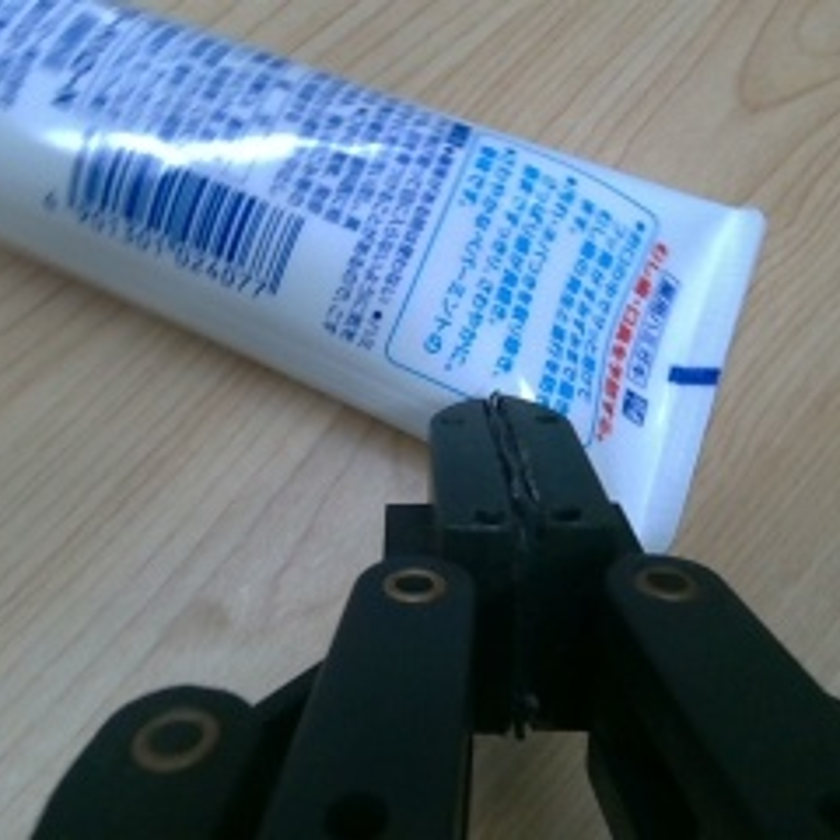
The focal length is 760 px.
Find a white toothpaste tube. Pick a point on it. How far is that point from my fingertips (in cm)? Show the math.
Where the fingertips would meet: at (478, 470), depth ≈ 11.4 cm
White toothpaste tube: at (432, 264), depth ≈ 10.5 cm
Ahead = object depth − fingertip depth = 10.5 − 11.4 = -0.9 cm
Right of the fingertips ≈ -0.7 cm
Down from the fingertips ≈ -2.9 cm
Straight-line distance = √(ahead² + right² + down²) = √((-0.9)² + (-0.7)² + (-2.9)²) = 3.1 cm
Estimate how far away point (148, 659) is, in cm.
11.1
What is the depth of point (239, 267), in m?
0.11
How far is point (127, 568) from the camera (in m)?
0.12
